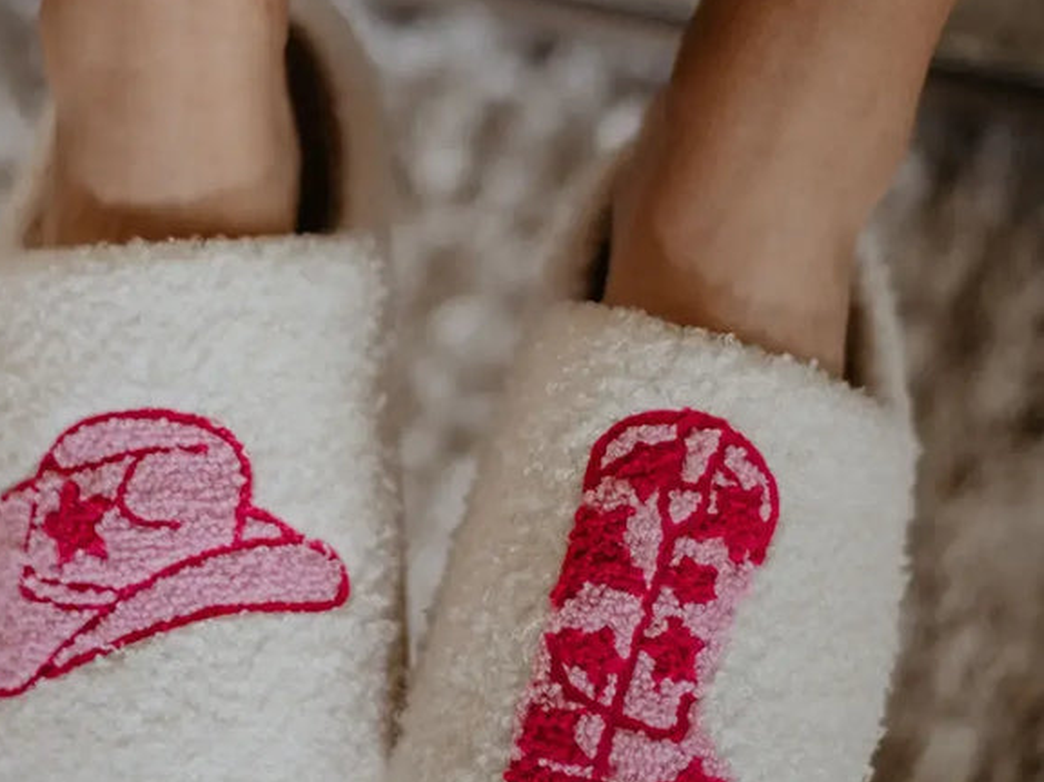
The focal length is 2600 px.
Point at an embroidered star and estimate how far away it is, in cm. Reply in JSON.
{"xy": [77, 525], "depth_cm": 67.3}
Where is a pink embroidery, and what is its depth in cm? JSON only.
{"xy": [650, 643], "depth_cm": 65.1}
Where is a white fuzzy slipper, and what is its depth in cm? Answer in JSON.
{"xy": [189, 536], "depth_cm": 66.9}
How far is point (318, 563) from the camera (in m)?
0.681
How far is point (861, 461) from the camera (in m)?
0.679
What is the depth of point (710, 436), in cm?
66.0
